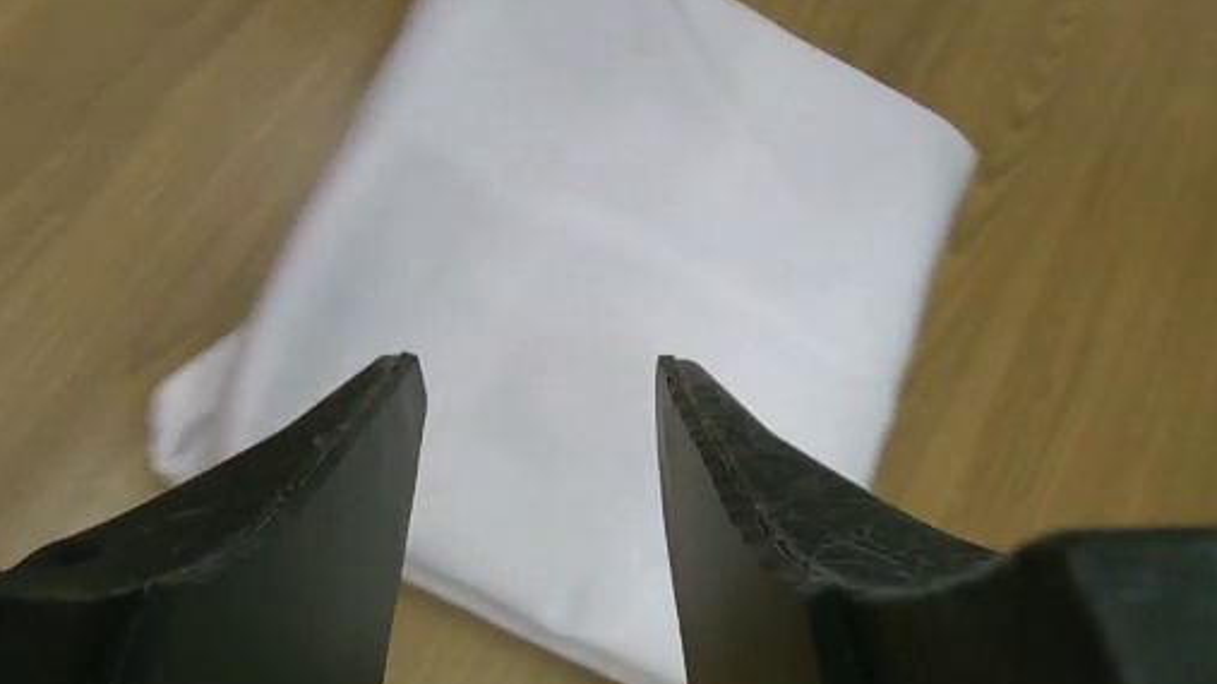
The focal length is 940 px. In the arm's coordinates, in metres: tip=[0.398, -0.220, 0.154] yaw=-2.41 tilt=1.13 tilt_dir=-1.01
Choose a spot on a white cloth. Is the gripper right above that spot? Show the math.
White cloth: at (596, 174)
Where the gripper would land: (399, 420)
Gap right in the image ≈ 0.056 m
Gap up in the image ≈ 0.076 m
Image right, in the arm's axes = (cos(yaw), sin(yaw)) = (cos(-2.41), sin(-2.41)) = (-0.744, -0.668)
Image up, in the arm's axes = (-sin(yaw), cos(yaw)) = (0.668, -0.744)
Move = gap right × image right + gap up × image up = 0.056 × (-0.744, -0.668) + 0.076 × (0.668, -0.744) = (0.009, -0.094) m
New position = tip + move = (0.398, -0.220) + (0.009, -0.094) = (0.407, -0.314) m
Distance to move = √(0.009² + (-0.094)²) = 0.094 m
Lined up (within 0.02 m)? 0.094 ≥ 0.02, so no
